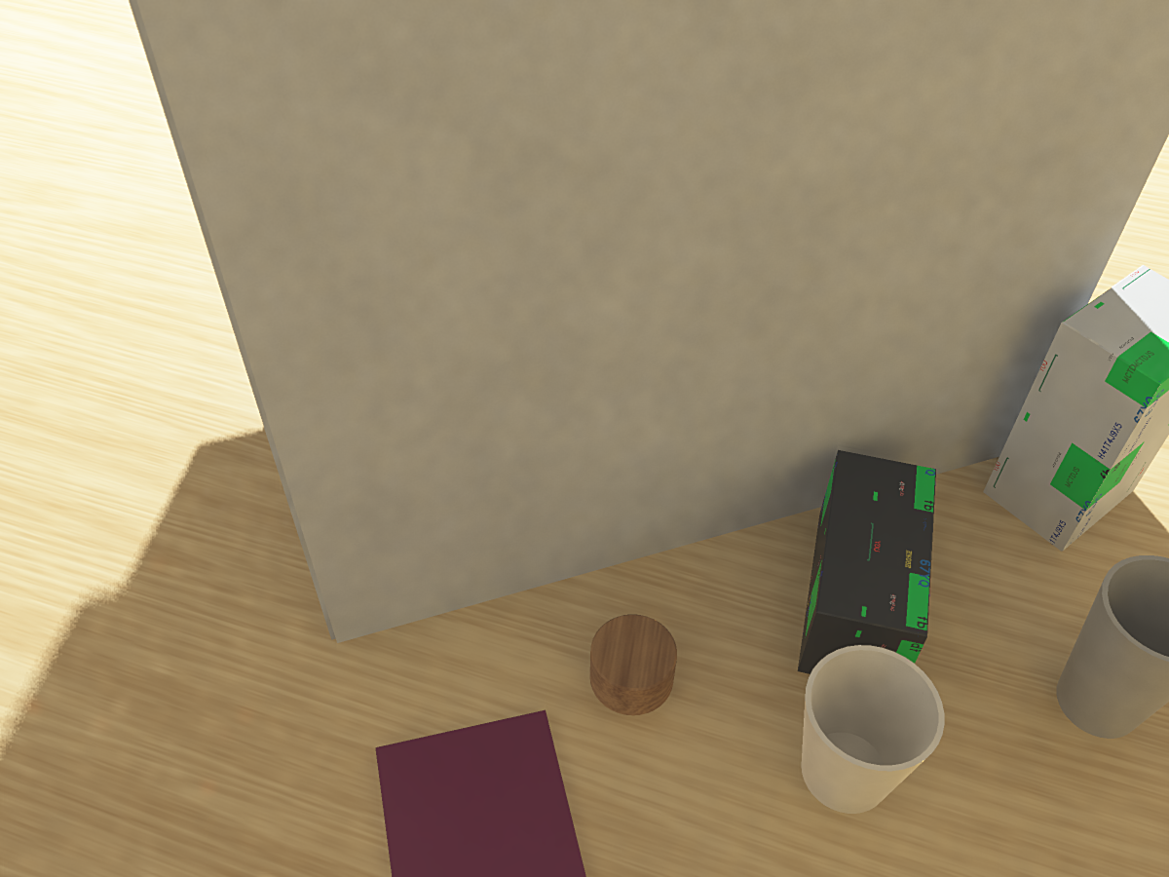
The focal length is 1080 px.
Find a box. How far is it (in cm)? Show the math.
Pixel: (1091, 413)
Edges: (1041, 536), (1162, 275)
Size in the image = sqrt((1162 - 1041)^2 + (536 - 275)^2) = 288 px
True size ≈ 18.5 cm
Distance from the camera = focal length * true size / size in the image = 1080 * 18.5 / 288 = 69.4 cm
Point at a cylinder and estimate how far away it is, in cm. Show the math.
Pixel: (632, 665)
Edges: (631, 714), (635, 615)
Size in the image = sqrt((635 - 631)^2 + (714 - 615)^2) = 99 px
True size ≈ 5.8 cm
Distance from the camera = focal length * true size / size in the image = 1080 * 5.8 / 99 = 63.3 cm
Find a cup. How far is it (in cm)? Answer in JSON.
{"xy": [1113, 662], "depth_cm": 58.4}
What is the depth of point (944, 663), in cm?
67.2
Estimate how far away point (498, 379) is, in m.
0.553
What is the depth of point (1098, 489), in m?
0.678
